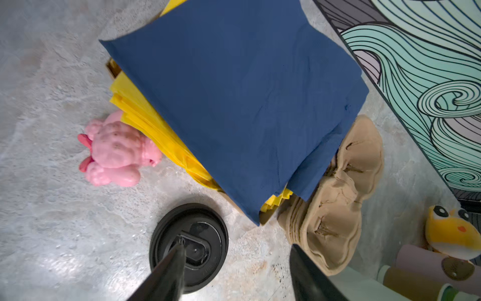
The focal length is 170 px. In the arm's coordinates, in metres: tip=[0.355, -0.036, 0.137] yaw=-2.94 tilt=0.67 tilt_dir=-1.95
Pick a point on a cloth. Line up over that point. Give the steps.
Cloth: at (234, 104)
Going straight down, the gripper lands at: (197, 209)
Gap right in the picture ≈ 0.031 m
Gap up in the picture ≈ 0.109 m
Picture right, in the arm's axes = (cos(yaw), sin(yaw)) = (cos(-2.94), sin(-2.94)) = (-0.980, -0.200)
Picture up, in the arm's axes = (-sin(yaw), cos(yaw)) = (0.200, -0.980)
Move = gap right × picture right + gap up × picture up = 0.031 × (-0.980, -0.200) + 0.109 × (0.200, -0.980) = (-0.009, -0.113) m
Goal = tip + move = (0.355, -0.036) + (-0.009, -0.113) = (0.346, -0.149) m
Length of the move = √((-0.009)² + (-0.113)²) = 0.113 m
Already lined up (within 0.02 m)? 0.113 ≥ 0.02, so no
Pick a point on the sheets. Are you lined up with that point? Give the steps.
Sheets: at (145, 120)
Going straight down, the gripper lands at: (197, 209)
Gap right in the picture ≈ -0.051 m
Gap up in the picture ≈ 0.079 m
Picture right, in the arm's axes = (cos(yaw), sin(yaw)) = (cos(-2.94), sin(-2.94)) = (-0.980, -0.200)
Picture up, in the arm's axes = (-sin(yaw), cos(yaw)) = (0.200, -0.980)
Move = gap right × picture right + gap up × picture up = -0.051 × (-0.980, -0.200) + 0.079 × (0.200, -0.980) = (0.066, -0.067) m
Goal = tip + move = (0.355, -0.036) + (0.066, -0.067) = (0.421, -0.103) m
Length of the move = √(0.066² + (-0.067)²) = 0.094 m
Lined up (within 0.02 m)? 0.094 ≥ 0.02, so no
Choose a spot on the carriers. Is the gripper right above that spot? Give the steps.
Carriers: at (343, 195)
Going straight down, the gripper lands at: (197, 209)
Gap right in the picture ≈ 0.196 m
Gap up in the picture ≈ 0.009 m
Picture right, in the arm's axes = (cos(yaw), sin(yaw)) = (cos(-2.94), sin(-2.94)) = (-0.980, -0.200)
Picture up, in the arm's axes = (-sin(yaw), cos(yaw)) = (0.200, -0.980)
Move = gap right × picture right + gap up × picture up = 0.196 × (-0.980, -0.200) + 0.009 × (0.200, -0.980) = (-0.190, -0.048) m
Goal = tip + move = (0.355, -0.036) + (-0.190, -0.048) = (0.165, -0.084) m
Length of the move = √((-0.190)² + (-0.048)²) = 0.196 m
Lined up (within 0.02 m)? 0.196 ≥ 0.02, so no
